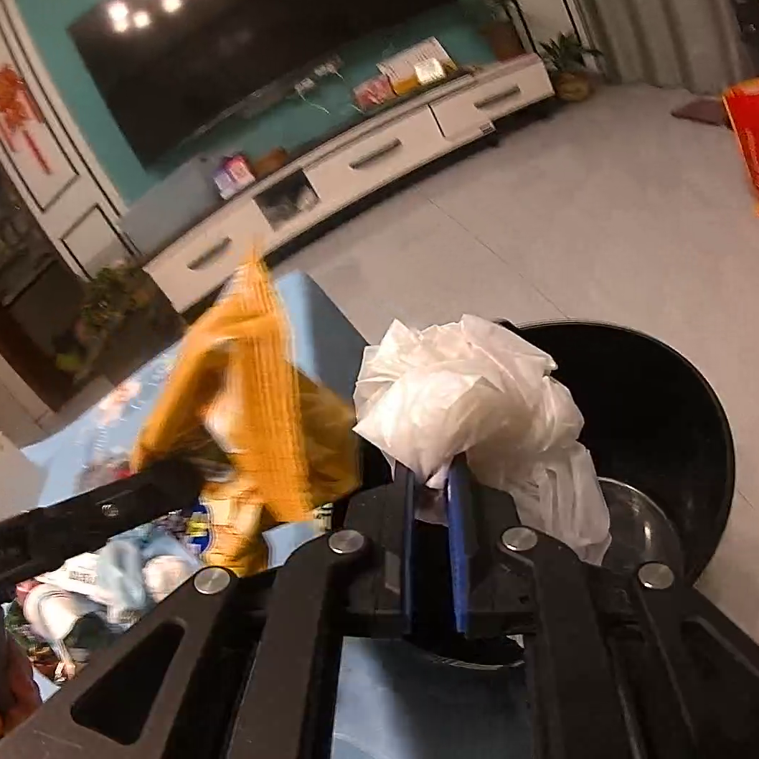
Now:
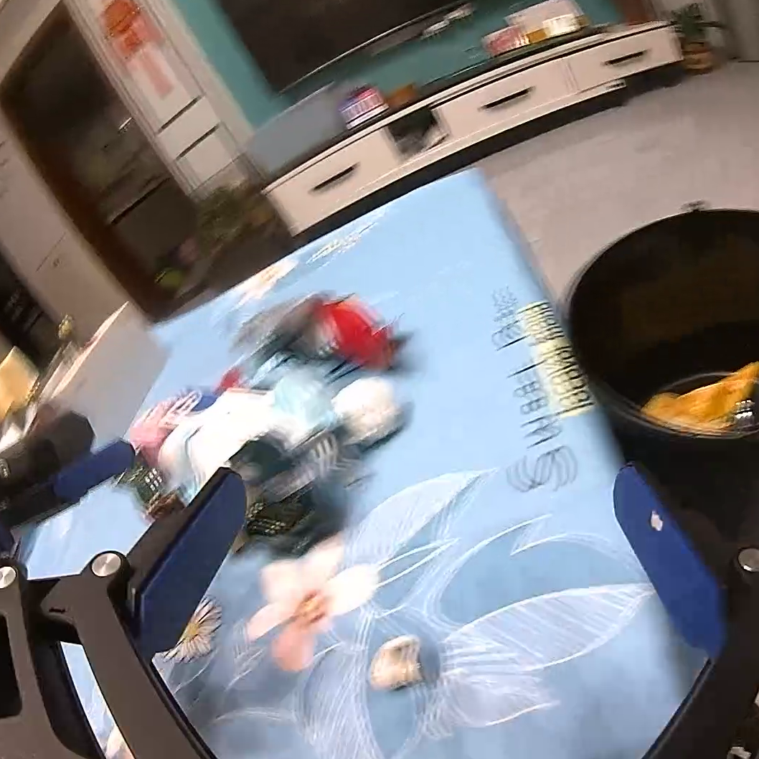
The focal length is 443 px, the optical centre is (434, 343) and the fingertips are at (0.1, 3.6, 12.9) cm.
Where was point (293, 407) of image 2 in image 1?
[108, 584]
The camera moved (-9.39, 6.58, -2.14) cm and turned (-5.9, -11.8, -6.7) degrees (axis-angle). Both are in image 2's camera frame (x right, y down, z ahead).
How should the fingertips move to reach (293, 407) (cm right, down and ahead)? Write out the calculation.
Match in image 1: (108, 584)
Lens distortion: too large to triangulate
Depth by eye ~ 27.4 cm
Right of the camera ~ -9.1 cm
Down from the camera ~ 4.1 cm
Offset = (right, down, depth) - fingertips = (-9.1, 4.1, 27.4) - (0.1, 3.6, 12.9) = (-9.2, 0.5, 14.5) cm
Between the fingers? no
